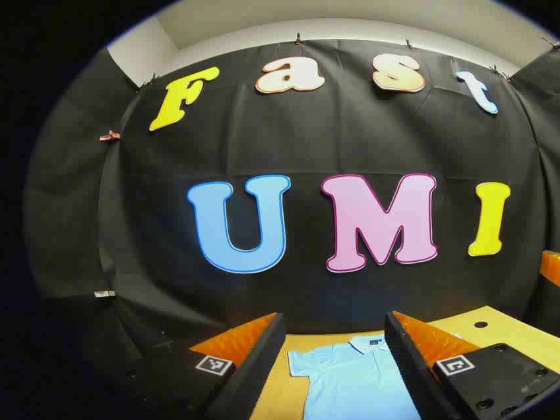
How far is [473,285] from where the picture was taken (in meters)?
0.457

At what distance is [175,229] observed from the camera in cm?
65.9

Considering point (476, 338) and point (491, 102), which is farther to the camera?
point (491, 102)

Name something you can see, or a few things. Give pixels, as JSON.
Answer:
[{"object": "light blue polo shirt", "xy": [352, 394]}, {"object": "wooden table", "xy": [508, 334]}]

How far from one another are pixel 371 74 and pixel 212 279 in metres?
0.950

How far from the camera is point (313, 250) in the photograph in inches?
22.43

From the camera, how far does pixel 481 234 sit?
45.1cm

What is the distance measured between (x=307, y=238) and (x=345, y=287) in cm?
20.1

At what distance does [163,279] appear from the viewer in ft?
2.207

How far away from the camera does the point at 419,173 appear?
1.685 ft

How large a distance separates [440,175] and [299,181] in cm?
43.3

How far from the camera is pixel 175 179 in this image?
665 millimetres

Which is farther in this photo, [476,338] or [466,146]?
[466,146]

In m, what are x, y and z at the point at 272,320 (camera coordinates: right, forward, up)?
(-0.010, 0.132, -0.088)

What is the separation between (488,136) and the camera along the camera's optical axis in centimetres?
44.0

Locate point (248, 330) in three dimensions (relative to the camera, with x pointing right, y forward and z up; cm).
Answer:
(-2.5, 11.6, -8.6)

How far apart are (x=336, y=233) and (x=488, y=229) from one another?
54.3cm
